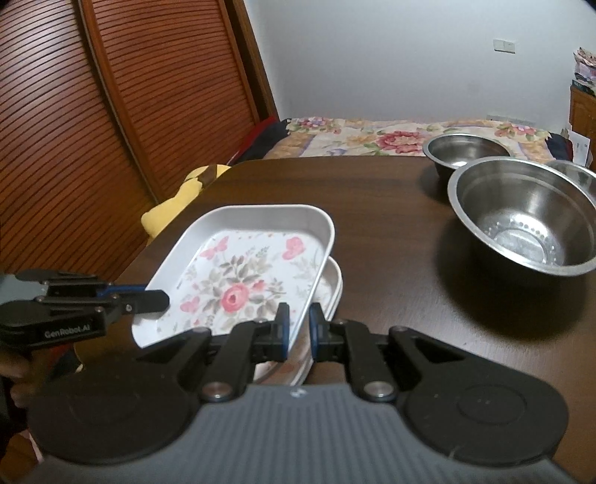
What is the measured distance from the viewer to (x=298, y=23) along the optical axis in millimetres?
1645

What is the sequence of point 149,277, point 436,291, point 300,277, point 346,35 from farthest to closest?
point 346,35
point 149,277
point 436,291
point 300,277

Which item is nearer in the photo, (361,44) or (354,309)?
(354,309)

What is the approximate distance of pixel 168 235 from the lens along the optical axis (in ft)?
1.315

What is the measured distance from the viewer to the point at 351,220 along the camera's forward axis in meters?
0.313

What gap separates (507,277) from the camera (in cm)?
18.3

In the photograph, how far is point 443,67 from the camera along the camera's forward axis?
57.88 inches

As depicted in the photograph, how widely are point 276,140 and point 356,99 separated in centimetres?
110.2

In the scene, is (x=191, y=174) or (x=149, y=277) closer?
(x=149, y=277)

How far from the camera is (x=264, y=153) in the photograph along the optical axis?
1175 millimetres

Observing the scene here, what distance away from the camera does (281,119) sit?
7.648 feet

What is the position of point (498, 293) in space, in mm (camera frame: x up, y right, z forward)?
(-42, 170, 189)

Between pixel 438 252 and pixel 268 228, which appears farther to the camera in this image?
pixel 438 252

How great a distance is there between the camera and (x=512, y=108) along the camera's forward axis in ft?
4.546

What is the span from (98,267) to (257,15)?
2240 mm

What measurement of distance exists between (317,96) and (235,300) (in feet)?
7.498

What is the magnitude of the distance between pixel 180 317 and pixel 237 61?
51.79 inches

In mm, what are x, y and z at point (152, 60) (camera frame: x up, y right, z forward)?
(660, -528, 714)

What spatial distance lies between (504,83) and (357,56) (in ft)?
3.714

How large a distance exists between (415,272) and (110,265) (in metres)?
0.892

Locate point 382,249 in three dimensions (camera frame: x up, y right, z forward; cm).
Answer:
(-0.5, 8.1, 26.5)

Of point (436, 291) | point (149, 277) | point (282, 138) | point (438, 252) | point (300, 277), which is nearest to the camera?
point (300, 277)

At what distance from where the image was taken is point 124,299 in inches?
6.90
